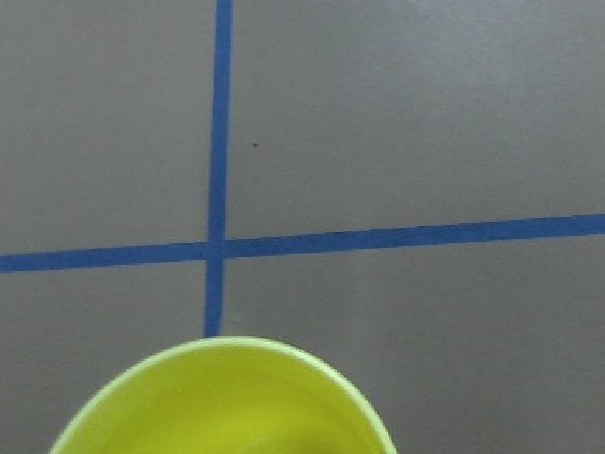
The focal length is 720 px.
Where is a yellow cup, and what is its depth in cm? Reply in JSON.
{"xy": [214, 417], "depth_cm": 20.3}
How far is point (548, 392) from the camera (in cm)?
34.1
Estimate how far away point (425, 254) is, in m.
0.37
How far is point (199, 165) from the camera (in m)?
0.40
